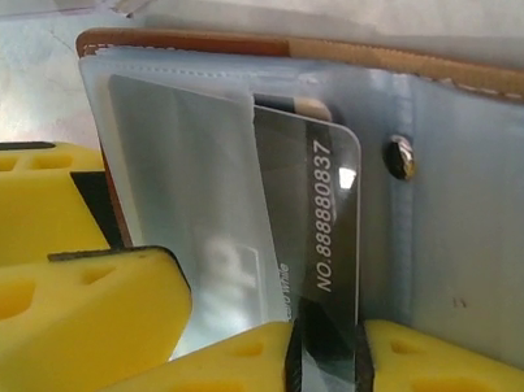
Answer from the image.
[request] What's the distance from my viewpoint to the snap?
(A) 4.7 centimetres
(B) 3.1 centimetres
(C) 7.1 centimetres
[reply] C
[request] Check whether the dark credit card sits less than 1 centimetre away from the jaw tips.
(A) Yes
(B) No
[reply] B
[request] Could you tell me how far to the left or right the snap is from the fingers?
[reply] right 1.0 centimetres
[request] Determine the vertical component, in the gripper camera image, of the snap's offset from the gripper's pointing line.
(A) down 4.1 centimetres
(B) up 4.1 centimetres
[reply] B
